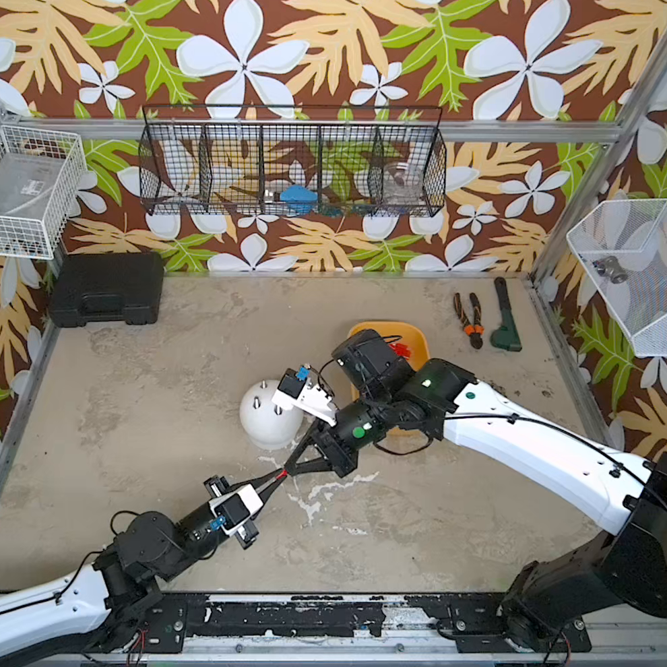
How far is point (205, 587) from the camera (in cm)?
79.3
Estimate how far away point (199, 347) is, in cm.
109.1
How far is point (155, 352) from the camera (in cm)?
108.8
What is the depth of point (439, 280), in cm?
123.2
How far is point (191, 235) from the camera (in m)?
1.18
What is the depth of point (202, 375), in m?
1.04
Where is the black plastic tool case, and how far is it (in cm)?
(112, 288), 120.6 cm
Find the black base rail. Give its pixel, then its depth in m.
(471, 623), 0.740 m
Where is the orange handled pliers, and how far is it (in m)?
(475, 331), 1.110 m
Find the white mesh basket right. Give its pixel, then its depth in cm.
(634, 250), 91.6 cm
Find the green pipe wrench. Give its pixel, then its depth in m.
(506, 336), 1.102 m
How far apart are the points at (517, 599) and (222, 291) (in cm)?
83.9
